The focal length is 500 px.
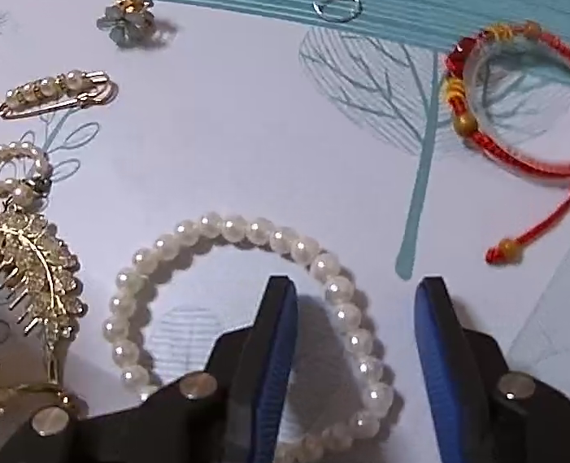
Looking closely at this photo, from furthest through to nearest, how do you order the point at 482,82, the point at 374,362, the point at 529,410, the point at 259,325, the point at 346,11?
the point at 346,11 > the point at 482,82 > the point at 374,362 > the point at 259,325 > the point at 529,410

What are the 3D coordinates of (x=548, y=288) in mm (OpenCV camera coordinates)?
(73, 18, 126)

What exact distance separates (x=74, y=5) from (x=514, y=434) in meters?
0.231

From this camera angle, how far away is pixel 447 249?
135 millimetres

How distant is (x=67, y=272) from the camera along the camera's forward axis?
0.144m

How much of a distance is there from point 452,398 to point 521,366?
0.052m

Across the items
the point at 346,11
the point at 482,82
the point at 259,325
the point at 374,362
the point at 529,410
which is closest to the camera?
the point at 529,410

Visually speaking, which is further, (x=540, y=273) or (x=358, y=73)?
(x=358, y=73)

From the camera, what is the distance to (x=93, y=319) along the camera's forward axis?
0.138 metres

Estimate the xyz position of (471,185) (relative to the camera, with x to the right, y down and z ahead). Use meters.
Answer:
(0.056, -0.013, 0.142)

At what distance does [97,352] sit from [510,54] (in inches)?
6.73

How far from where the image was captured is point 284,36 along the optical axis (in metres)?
0.174

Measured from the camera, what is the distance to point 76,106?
172 millimetres

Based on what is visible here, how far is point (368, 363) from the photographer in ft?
0.405

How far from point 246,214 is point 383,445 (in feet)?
0.246

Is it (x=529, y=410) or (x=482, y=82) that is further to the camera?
(x=482, y=82)

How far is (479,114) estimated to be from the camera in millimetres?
147

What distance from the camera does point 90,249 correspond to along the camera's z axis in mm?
148

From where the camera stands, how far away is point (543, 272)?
128mm

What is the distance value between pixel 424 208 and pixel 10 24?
0.682ft

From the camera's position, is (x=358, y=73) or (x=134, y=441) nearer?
(x=134, y=441)

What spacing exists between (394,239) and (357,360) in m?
0.036

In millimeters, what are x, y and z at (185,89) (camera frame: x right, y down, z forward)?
(-36, -49, 169)
